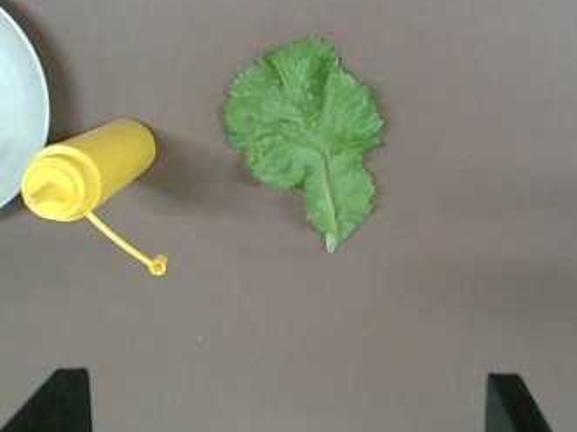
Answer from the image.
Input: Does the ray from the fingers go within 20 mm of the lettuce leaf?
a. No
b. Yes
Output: a.
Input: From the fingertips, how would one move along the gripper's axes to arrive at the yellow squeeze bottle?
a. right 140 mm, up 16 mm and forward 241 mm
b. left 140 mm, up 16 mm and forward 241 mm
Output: b.
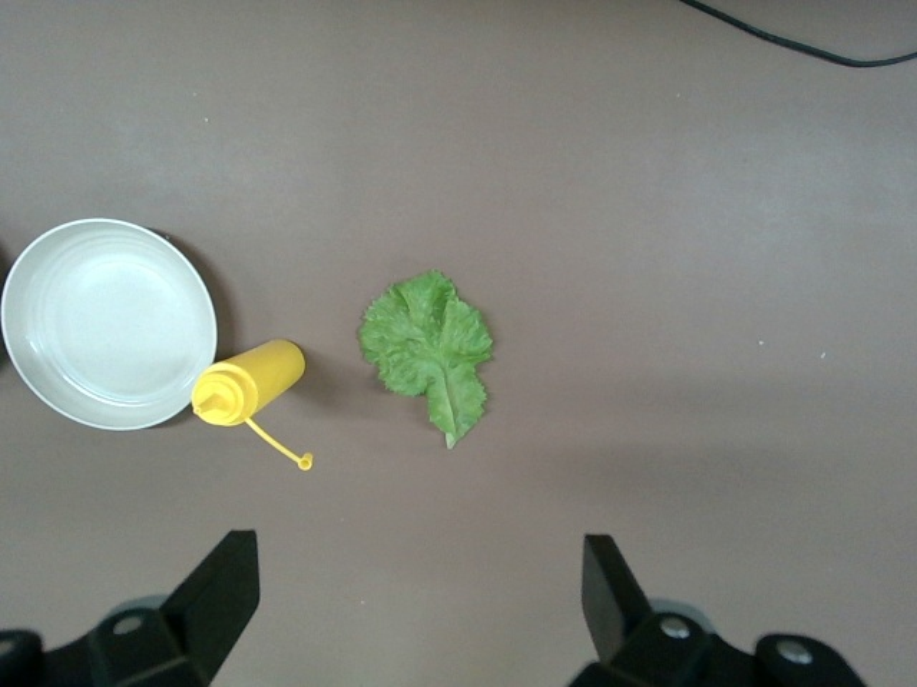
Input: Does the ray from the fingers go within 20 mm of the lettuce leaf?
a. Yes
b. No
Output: b.
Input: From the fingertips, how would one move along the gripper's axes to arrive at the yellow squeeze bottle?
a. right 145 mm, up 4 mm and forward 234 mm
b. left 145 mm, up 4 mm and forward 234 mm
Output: b.
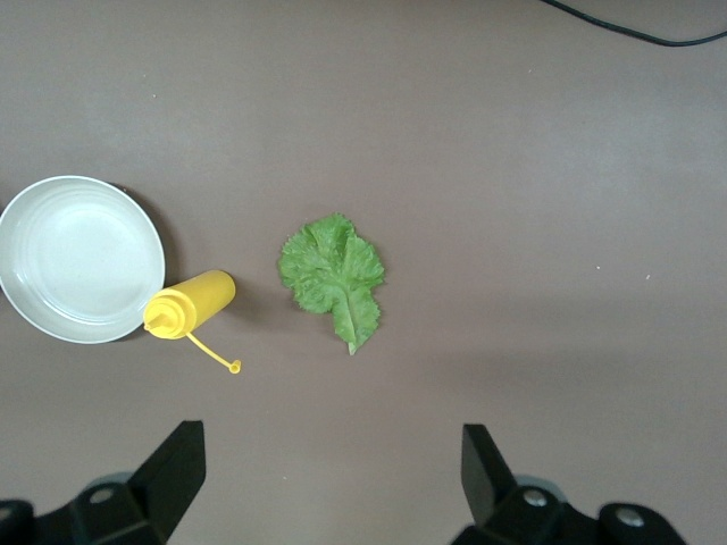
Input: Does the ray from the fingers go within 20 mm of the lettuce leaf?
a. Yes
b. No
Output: b.
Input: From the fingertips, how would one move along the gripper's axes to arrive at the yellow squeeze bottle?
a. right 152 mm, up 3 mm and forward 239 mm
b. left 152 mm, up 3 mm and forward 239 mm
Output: b.
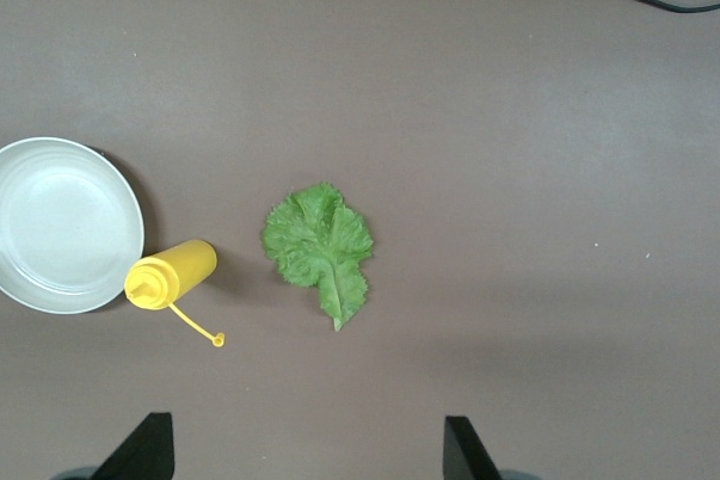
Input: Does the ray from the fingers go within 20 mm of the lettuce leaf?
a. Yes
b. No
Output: b.
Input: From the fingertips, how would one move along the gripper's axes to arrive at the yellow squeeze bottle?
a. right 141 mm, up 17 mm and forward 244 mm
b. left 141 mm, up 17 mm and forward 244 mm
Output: b.
